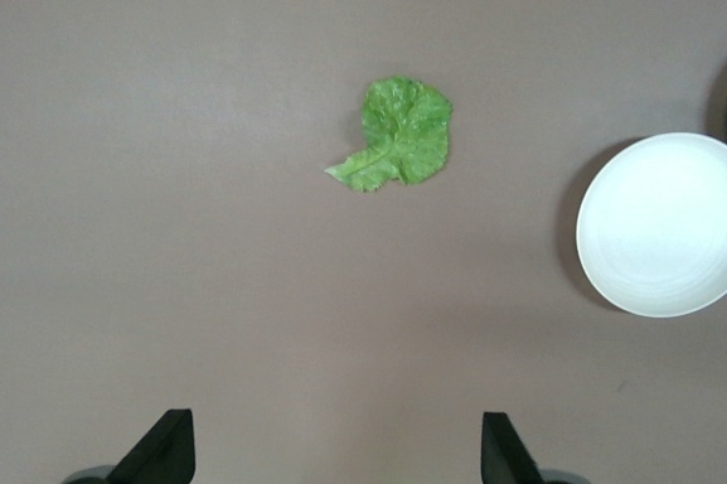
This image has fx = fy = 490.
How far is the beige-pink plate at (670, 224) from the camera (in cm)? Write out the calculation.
Physical size ~ 22.5 cm
Edge pixels: (630, 145), (710, 304)
Size in the image = sqrt((710 - 630)**2 + (304 - 145)**2) = 178 px
Depth = focal length * physical size / size in the image = 490 * 22.5 / 178 = 61.9 cm
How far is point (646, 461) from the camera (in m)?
0.68
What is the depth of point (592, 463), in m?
0.68
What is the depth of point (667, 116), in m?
0.59
